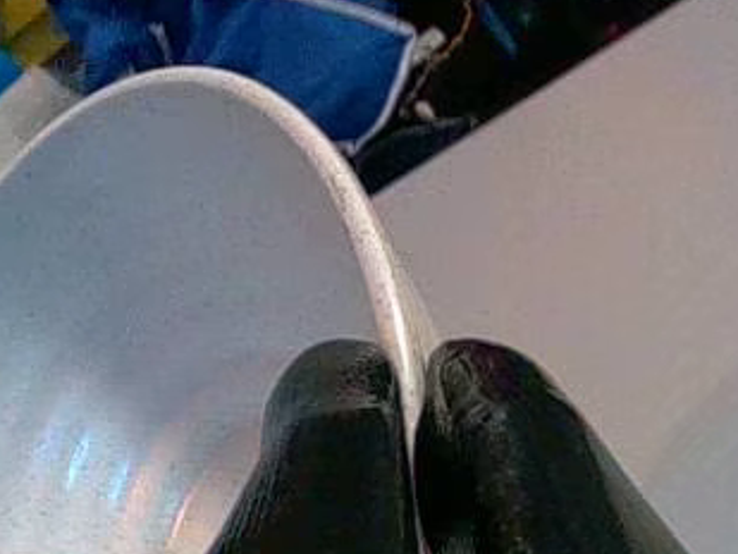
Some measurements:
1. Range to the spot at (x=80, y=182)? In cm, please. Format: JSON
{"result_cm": 17.6}
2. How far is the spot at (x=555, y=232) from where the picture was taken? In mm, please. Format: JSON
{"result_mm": 464}
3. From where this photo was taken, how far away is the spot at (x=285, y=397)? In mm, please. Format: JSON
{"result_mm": 84}
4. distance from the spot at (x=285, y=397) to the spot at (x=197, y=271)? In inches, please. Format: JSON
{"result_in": 3.9}
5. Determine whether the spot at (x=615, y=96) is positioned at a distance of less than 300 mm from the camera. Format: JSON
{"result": false}
